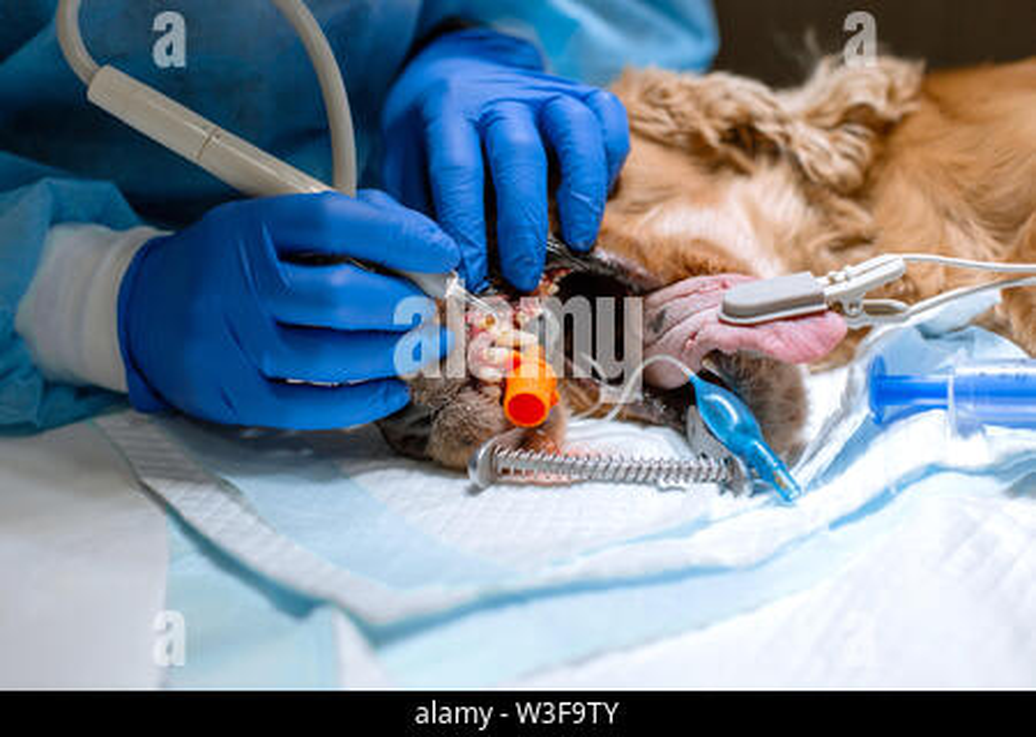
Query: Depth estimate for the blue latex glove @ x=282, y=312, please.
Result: 47.0 centimetres
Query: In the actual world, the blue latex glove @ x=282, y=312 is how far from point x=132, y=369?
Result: 8.8 centimetres
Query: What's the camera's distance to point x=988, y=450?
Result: 47.9 centimetres
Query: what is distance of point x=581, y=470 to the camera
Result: 47.6 centimetres
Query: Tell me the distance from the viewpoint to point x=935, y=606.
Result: 39.7 centimetres
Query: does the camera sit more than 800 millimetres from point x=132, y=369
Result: nope
